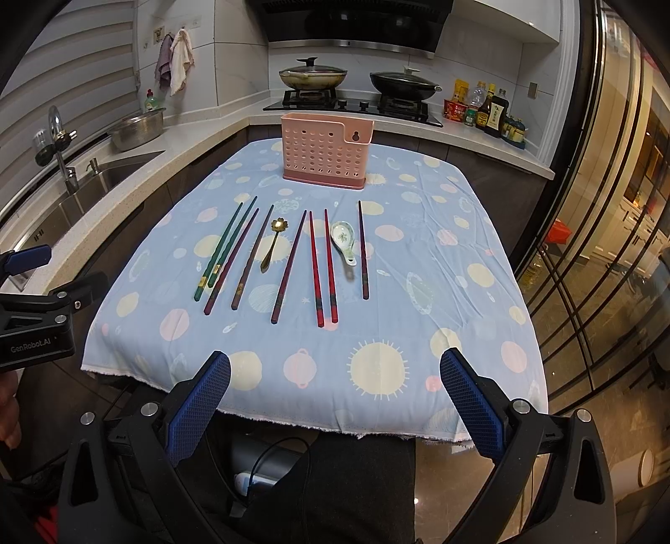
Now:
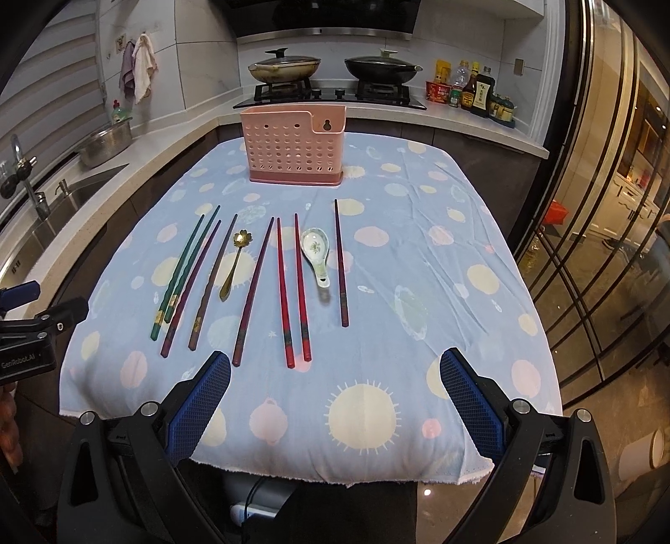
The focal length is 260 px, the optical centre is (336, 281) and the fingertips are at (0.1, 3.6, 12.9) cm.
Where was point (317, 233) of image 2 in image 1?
[344, 226]
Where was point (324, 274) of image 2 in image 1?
[352, 256]
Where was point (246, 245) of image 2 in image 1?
[282, 230]
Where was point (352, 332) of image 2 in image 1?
[371, 304]
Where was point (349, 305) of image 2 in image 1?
[369, 283]
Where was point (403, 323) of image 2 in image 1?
[412, 301]
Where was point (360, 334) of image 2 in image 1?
[378, 305]
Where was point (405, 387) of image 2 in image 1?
[413, 349]
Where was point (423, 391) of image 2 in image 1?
[428, 354]
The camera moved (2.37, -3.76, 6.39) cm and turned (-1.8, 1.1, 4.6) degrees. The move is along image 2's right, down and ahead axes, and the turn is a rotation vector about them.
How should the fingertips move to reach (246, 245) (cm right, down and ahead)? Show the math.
Match in image 1: (282, 230)
Lens distortion: too large to triangulate
Estimated depth ≈ 34.7 cm
Right of the camera ≈ -12.7 cm
Down from the camera ≈ -5.1 cm
Offset = (right, down, depth) - fingertips = (-12.7, -5.1, 34.7) - (0.1, 3.6, 12.9) = (-12.8, -8.7, 21.8) cm
Between the fingers? no
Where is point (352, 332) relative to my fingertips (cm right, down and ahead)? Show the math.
Match in image 1: (371, 304)
Lens distortion: small
Corrected for the turn = (371, 304) rotated by (1.8, -1.1, -4.6) degrees = (367, 293)
Disparity in y = 293 - 332 = -39 px
Pixels from centre = 293 - 281 = 12 px
Depth = (focal length * move down - pixels from centre * move ahead) / disparity = (260 * (-3.76) - 12 * 6.39) / (-39) = (-977.6 - 76.68) / (-39) = -1054.28 / (-39) = 27.0 cm
Right of the camera = (x - centre x) * depth / focal length = (352 - 336) * 27.0 / 260 = 1.7 cm
Down from the camera = (y - centre y) * depth / focal length = (332 - 281) * 27.0 / 260 = 5.3 cm
Offset = (right, down, depth) - fingertips = (1.7, 5.3, 27.0) - (0.1, 3.6, 12.9) = (1.6, 1.7, 14.1) cm
Between the fingers? no
